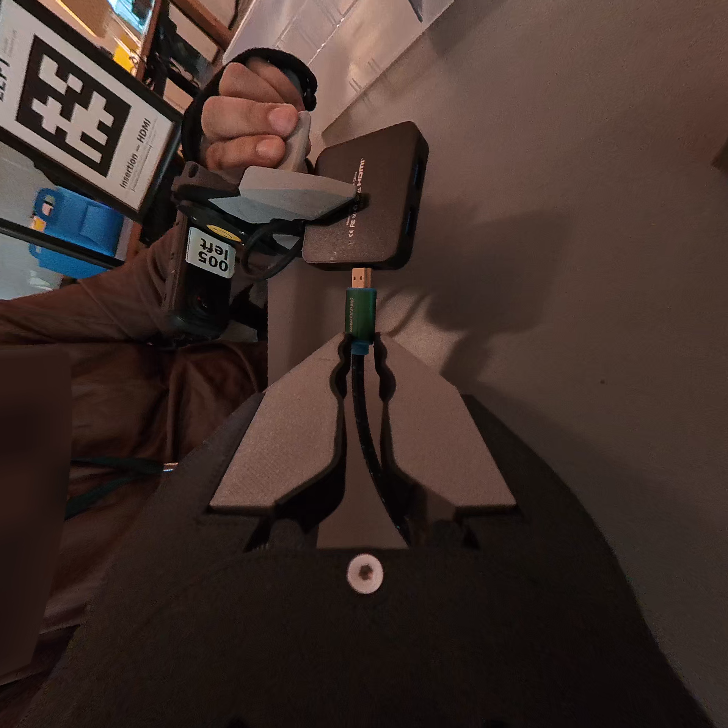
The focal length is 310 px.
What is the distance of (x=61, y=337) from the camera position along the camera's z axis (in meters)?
0.369

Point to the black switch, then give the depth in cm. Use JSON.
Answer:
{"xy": [374, 189], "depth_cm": 13.8}

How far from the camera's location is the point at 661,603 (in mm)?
102

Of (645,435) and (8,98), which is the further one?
(8,98)

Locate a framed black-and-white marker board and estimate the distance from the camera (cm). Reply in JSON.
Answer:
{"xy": [79, 110], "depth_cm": 57.8}

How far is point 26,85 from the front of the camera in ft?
1.803

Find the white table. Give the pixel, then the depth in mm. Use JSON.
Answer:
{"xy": [571, 275], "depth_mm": 140}

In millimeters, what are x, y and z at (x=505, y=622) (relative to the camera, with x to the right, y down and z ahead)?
(21, 38, 45)

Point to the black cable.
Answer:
(364, 413)

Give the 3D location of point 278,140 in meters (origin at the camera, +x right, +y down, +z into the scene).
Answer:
(-0.045, -0.118, 0.161)

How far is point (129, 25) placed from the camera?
4213 millimetres

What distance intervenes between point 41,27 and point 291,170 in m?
0.779

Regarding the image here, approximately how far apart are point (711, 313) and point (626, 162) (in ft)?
0.247

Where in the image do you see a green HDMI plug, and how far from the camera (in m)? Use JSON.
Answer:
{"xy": [359, 315], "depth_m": 0.147}

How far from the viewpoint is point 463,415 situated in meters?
0.088

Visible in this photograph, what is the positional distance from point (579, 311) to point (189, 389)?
1.385 ft

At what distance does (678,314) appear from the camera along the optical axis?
11.3 cm

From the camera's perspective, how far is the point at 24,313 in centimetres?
34.9

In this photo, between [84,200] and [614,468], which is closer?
[614,468]

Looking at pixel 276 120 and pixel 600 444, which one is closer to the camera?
pixel 600 444

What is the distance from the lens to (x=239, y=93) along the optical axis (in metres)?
0.183
